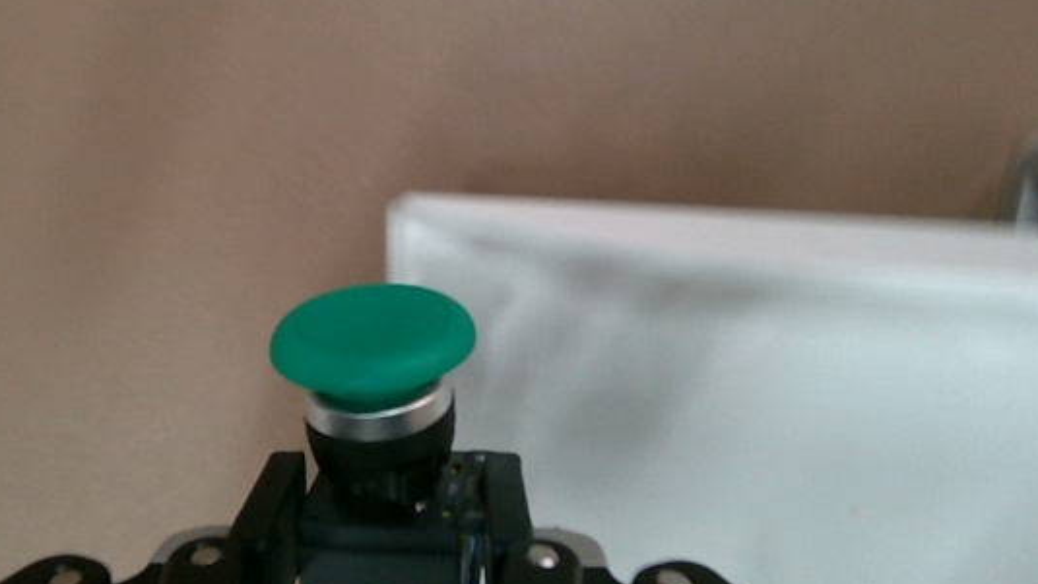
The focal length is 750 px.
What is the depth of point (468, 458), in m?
0.151
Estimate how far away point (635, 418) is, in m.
0.229
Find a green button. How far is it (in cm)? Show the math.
Pixel: (367, 344)
Edge pixels: (270, 347), (472, 347)
Apparent size = 472 - 270 = 202 px
Real size ~ 3.7 cm
Distance = focal length * real size / apparent size = 750 * 3.7 / 202 = 13.7 cm
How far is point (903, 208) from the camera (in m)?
0.261
